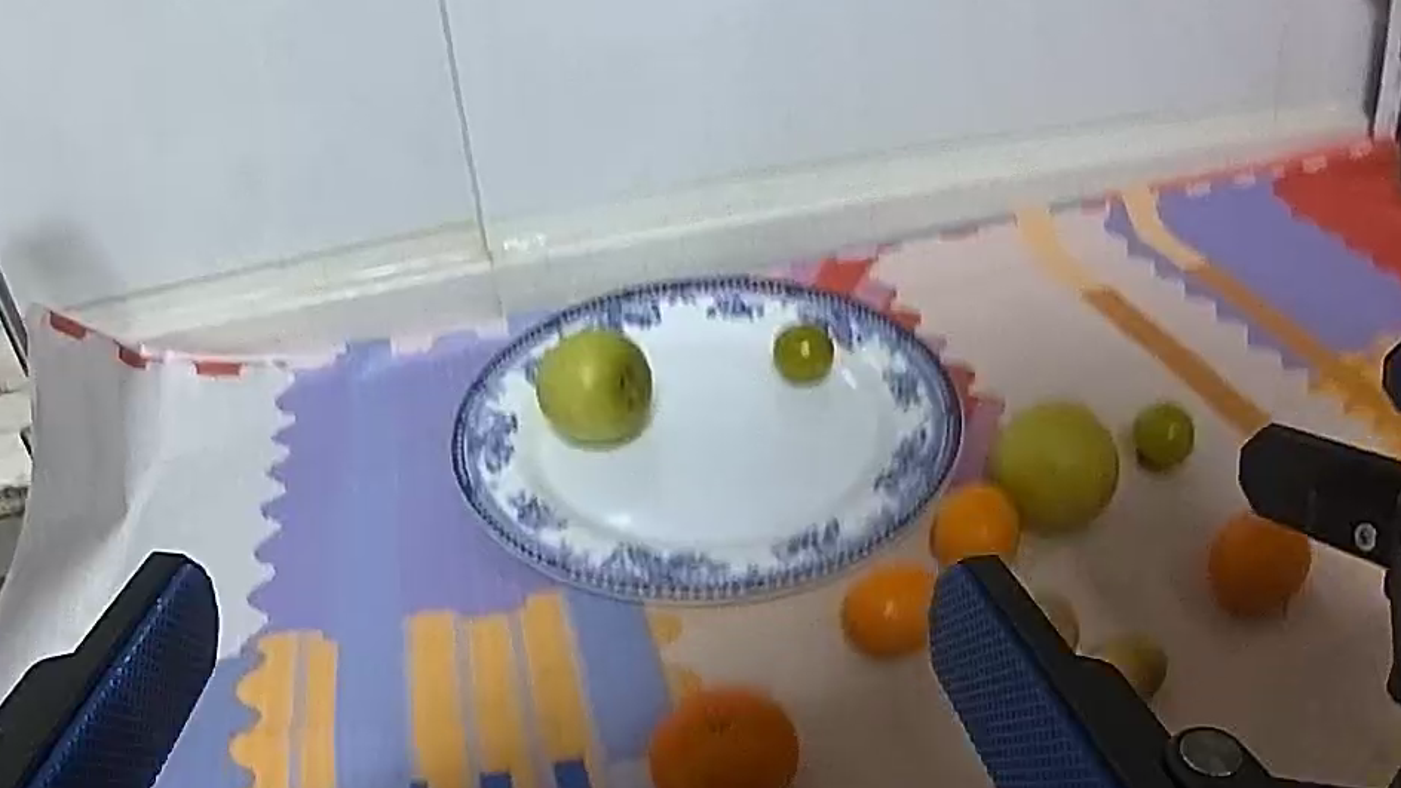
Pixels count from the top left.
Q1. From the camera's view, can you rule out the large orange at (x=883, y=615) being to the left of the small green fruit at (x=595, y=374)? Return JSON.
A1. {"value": "yes"}

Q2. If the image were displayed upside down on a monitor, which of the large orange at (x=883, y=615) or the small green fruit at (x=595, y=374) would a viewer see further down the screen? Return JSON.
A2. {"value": "the small green fruit"}

